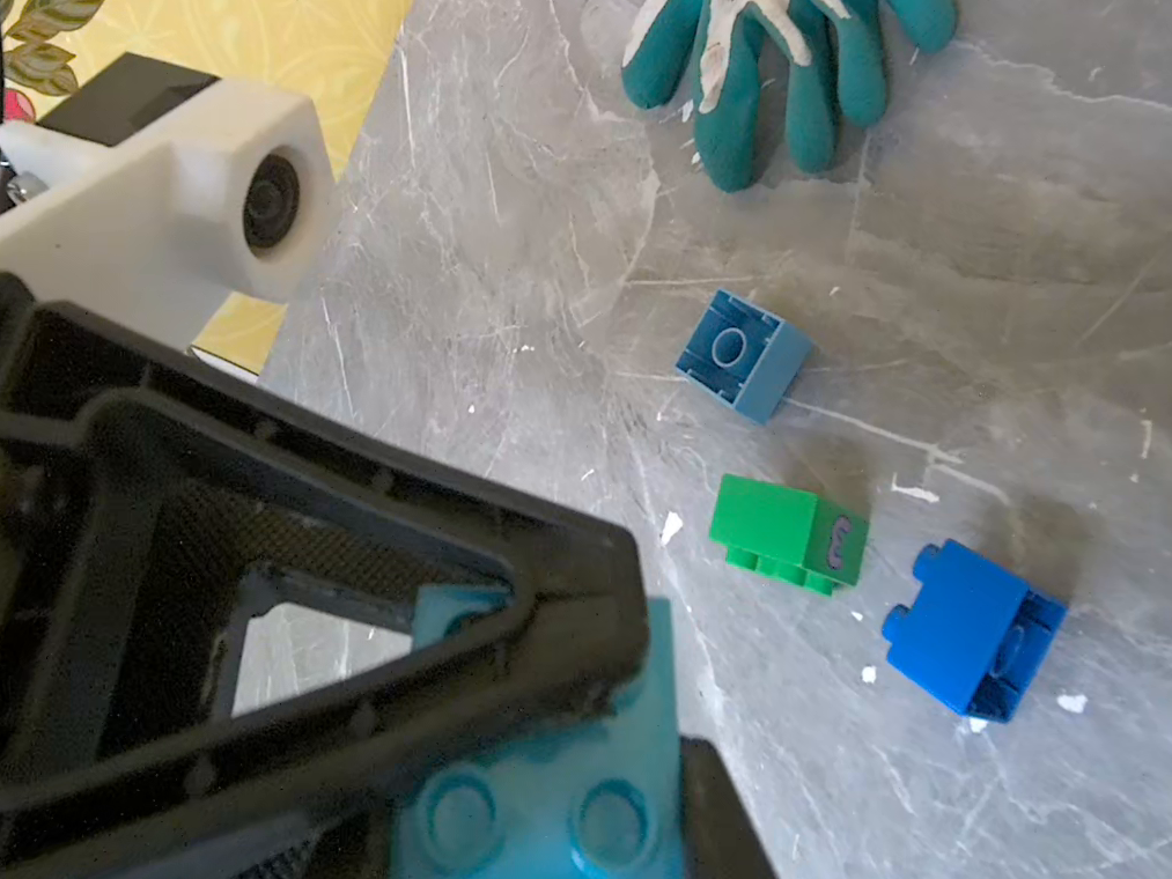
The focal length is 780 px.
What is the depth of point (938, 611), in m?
0.18
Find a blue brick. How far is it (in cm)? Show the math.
Location: (971, 639)
Endpoints: (931, 694), (1003, 567)
Span in pixels = sqrt((1003 - 931)^2 + (694 - 567)^2) = 146 px
Real span: about 3.1 cm
Depth = focal length * real span / span in pixels = 780 * 3.1 / 146 = 16.6 cm
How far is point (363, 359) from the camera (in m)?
0.48
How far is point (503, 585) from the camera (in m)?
0.10
